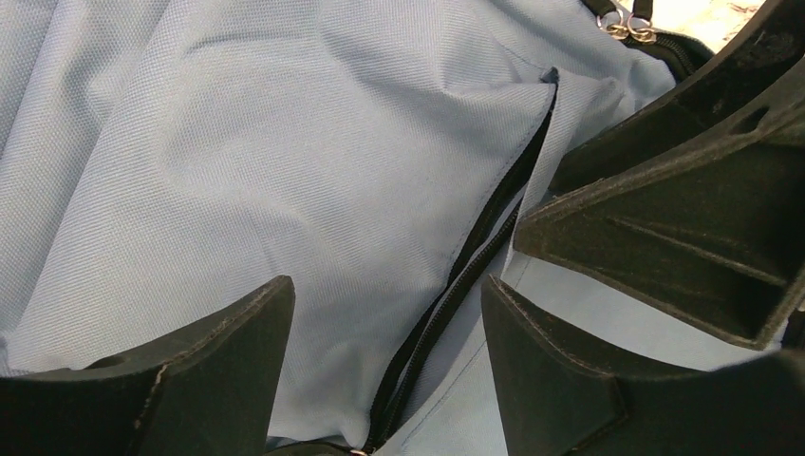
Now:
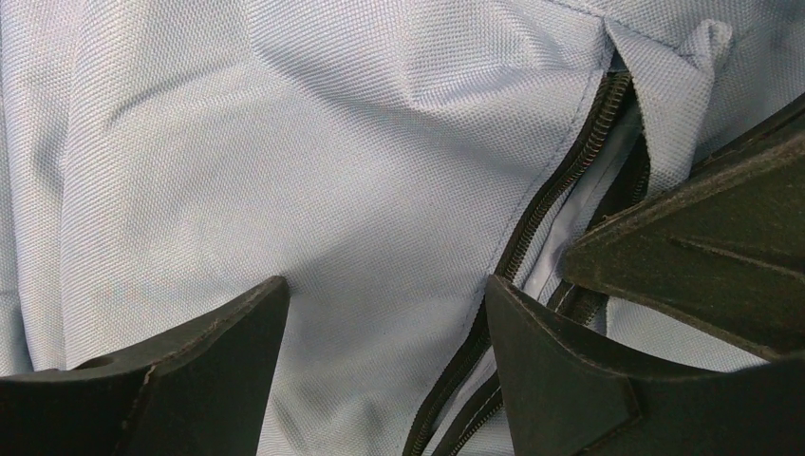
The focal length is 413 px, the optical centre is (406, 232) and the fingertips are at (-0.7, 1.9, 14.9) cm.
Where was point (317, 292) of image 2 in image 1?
[326, 238]
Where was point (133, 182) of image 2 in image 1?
[192, 105]
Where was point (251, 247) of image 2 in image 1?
[275, 188]
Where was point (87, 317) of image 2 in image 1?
[98, 233]
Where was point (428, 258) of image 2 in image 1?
[419, 220]
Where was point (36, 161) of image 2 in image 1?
[69, 75]
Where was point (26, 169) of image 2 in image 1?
[52, 82]
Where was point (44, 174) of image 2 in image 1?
[74, 88]
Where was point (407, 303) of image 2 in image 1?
[395, 256]
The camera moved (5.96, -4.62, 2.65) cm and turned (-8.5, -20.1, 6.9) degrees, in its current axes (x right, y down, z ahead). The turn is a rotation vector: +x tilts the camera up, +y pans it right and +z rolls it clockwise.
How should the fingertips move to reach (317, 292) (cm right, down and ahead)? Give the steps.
Match in image 1: (326, 238)
Lens distortion: small
With the camera's turn undone = (326, 238) rotated by (8.5, 20.1, -6.9) degrees = (470, 177)
Shift in x = 470 − 317 = 153 px
Pixels from centre = 470 − 406 = 64 px
Depth = (focal length × move right − pixels from centre × move ahead) ÷ shift = (413 × 5.96 − 64 × 2.65) ÷ 153 = (2461.48 − 169.6) ÷ 153 = 2291.88 ÷ 153 = 15.0 cm
Right of the camera = (x − centre x) × depth ÷ focal length = (317 − 406) × 15.0 ÷ 413 = -3.2 cm
Down from the camera = (y − centre y) × depth ÷ focal length = (292 − 232) × 15.0 ÷ 413 = 2.2 cm
Offset = (right, down, depth) − fingertips = (-3.2, 2.2, 15.0) − (-0.7, 1.9, 14.9) = (-2.5, 0.3, 0.1) cm
Would closing now pinch that exact spot? maybe
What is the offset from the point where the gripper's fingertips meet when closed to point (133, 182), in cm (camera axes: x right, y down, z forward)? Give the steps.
Match in image 1: (192, 105)
Lens distortion: small
With the camera's turn undone = (192, 105) rotated by (8.5, 20.1, -6.9) degrees = (331, 70)
Shift in x = 331 − 133 = 198 px
Pixels from centre = 331 − 406 = -75 px
Depth = (focal length × move right − pixels from centre × move ahead) ÷ shift = (413 × 5.96 − (-75) × 2.65) ÷ 198 = (2461.48 − (-198.75)) ÷ 198 = 2660.23 ÷ 198 = 13.4 cm
Right of the camera = (x − centre x) × depth ÷ focal length = (133 − 406) × 13.4 ÷ 413 = -8.9 cm
Down from the camera = (y − centre y) × depth ÷ focal length = (182 − 232) × 13.4 ÷ 413 = -1.6 cm
Offset = (right, down, depth) − fingertips = (-8.9, -1.6, 13.4) − (-0.7, 1.9, 14.9) = (-8.2, -3.5, -1.5) cm
Would closing now pinch that exact spot? no
